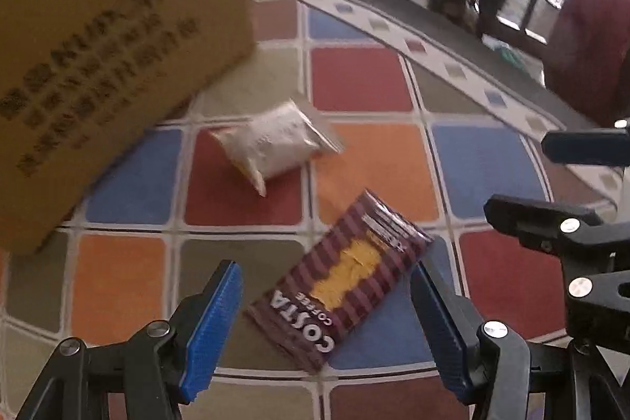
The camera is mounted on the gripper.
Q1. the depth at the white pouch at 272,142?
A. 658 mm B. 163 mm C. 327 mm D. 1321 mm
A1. B. 163 mm

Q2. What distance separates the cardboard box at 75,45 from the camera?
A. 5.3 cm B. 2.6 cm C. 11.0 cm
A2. C. 11.0 cm

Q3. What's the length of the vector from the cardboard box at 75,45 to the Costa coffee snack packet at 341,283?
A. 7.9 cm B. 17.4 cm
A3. B. 17.4 cm

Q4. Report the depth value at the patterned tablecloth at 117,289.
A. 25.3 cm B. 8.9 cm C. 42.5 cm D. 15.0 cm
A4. D. 15.0 cm

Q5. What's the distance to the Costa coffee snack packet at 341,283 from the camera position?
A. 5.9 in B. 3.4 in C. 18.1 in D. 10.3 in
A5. A. 5.9 in

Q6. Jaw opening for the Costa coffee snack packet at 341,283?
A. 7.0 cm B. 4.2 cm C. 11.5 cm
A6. B. 4.2 cm

